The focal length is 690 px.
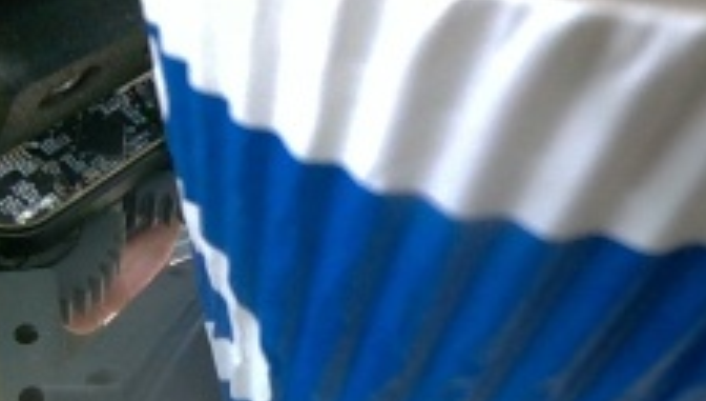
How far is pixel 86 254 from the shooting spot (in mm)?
130

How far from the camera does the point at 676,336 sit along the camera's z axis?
0.046m

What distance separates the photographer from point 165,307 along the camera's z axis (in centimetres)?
7.9

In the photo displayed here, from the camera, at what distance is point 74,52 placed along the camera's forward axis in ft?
0.389

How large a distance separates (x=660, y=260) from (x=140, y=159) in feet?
0.363

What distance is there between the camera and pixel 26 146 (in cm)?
12.3

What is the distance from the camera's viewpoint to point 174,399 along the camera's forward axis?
7.1cm

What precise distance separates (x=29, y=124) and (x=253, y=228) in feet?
0.284

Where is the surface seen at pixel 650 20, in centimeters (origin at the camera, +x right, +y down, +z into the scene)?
(1.7, -1.0, 3.7)

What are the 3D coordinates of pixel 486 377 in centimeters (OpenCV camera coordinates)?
(1.0, 1.3, 5.0)

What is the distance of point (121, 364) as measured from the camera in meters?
0.071

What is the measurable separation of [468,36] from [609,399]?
2.9 cm

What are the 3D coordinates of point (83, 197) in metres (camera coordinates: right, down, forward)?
(-0.046, 0.000, 0.126)

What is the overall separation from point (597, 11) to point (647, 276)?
0.060 ft

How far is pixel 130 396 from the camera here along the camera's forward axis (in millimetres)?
68

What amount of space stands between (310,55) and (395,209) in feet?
0.038

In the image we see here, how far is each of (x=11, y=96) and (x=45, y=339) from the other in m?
0.039

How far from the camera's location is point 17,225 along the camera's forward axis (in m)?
0.120
